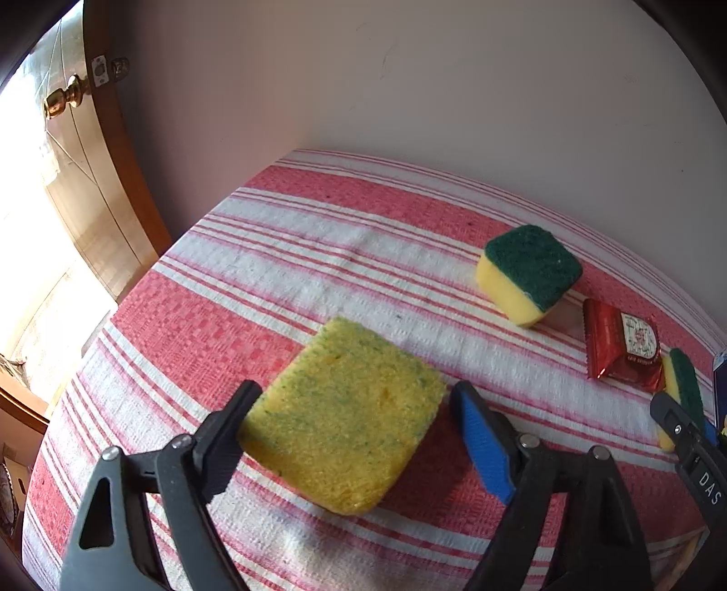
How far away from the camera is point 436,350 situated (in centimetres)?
13.2

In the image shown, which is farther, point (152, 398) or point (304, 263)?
point (304, 263)

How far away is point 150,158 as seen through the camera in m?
0.413

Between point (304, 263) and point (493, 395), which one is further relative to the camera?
point (304, 263)

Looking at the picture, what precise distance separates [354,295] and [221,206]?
0.161m

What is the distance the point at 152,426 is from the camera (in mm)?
102

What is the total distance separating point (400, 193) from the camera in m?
0.224

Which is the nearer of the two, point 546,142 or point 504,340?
point 504,340

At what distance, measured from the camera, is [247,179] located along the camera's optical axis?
1.278 feet

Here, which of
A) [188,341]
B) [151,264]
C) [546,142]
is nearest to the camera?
[188,341]

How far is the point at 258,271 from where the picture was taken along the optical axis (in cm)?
16.4

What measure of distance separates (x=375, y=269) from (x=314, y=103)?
24.8cm

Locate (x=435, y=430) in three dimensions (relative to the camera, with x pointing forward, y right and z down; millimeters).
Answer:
(108, 34, 51)

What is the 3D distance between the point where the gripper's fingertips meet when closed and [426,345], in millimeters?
40

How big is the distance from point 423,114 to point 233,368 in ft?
0.950

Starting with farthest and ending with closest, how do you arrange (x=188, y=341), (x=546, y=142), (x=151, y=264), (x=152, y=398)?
(x=151, y=264)
(x=546, y=142)
(x=188, y=341)
(x=152, y=398)

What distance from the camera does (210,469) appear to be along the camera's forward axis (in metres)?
0.063

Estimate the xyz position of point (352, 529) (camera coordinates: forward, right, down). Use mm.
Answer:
(83, -1, 84)

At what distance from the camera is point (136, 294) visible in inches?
6.08

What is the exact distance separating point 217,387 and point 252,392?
0.111 feet

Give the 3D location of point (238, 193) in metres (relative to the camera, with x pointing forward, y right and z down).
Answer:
(0.230, -0.111, -0.111)

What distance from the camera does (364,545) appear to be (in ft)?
0.256

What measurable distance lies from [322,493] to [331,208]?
0.192m

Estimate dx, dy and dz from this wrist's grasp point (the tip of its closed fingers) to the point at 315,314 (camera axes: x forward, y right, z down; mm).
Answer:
(14, -21, -33)

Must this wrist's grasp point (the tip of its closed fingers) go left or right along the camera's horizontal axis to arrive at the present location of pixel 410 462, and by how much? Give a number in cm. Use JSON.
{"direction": "right", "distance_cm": 2.3}

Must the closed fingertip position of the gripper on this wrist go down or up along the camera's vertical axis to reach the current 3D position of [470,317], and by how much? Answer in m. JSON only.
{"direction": "up", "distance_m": 0.031}

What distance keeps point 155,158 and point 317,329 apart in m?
0.590
